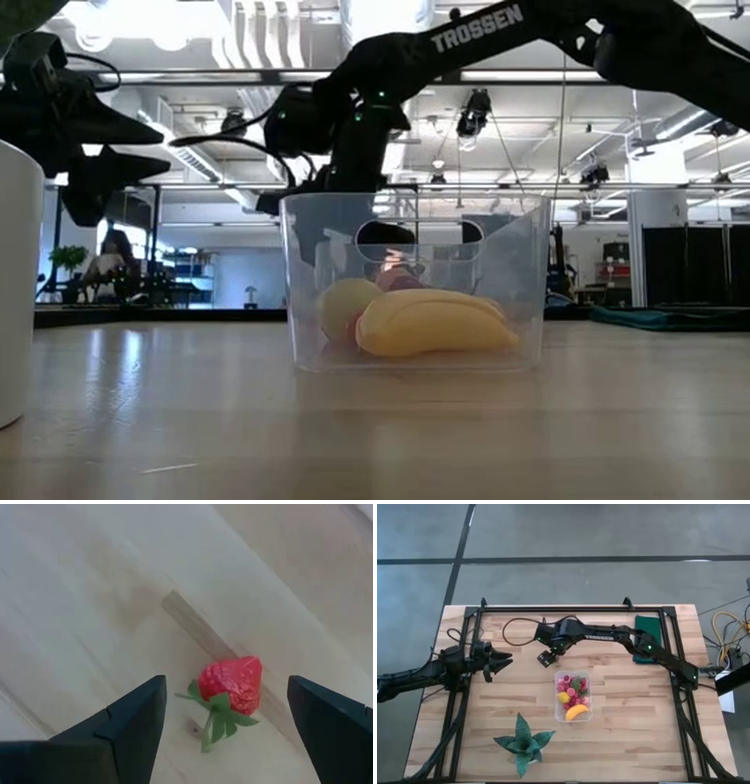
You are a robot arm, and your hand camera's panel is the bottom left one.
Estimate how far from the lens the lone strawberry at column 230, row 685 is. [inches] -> About 4.6 in from the camera.
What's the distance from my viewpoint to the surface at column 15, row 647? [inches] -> About 6.4 in from the camera.
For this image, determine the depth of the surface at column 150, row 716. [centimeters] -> Maybe 8.0 cm.
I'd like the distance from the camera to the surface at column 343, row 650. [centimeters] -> Approximately 12.5 cm.
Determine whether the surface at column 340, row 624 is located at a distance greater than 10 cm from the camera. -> Yes.
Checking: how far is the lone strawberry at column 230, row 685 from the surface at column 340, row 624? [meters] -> 0.067 m or so.
